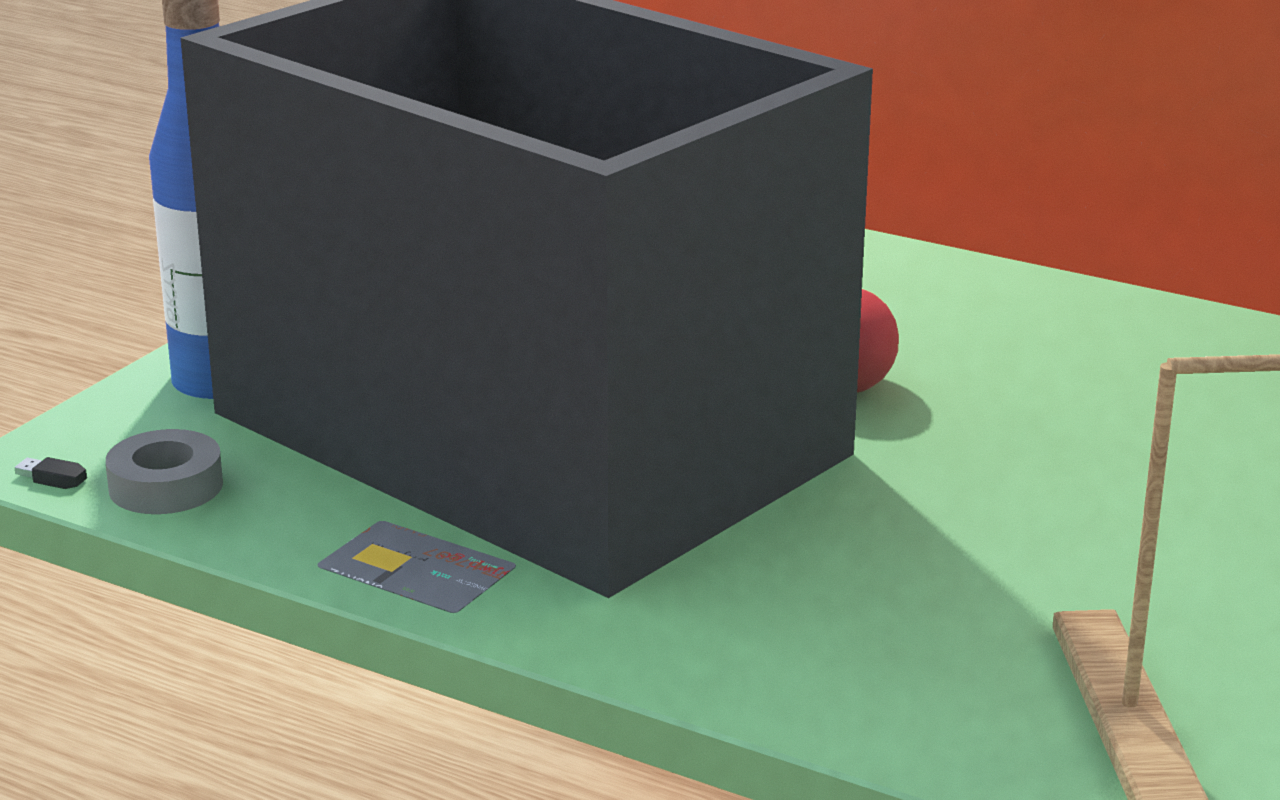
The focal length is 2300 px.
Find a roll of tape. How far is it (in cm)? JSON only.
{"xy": [164, 471], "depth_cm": 119.7}
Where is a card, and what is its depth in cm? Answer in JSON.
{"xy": [417, 566], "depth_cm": 114.7}
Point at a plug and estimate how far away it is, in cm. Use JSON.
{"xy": [52, 472], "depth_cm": 121.7}
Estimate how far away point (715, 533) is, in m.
1.176
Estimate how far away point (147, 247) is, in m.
3.070
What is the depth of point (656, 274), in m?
1.073
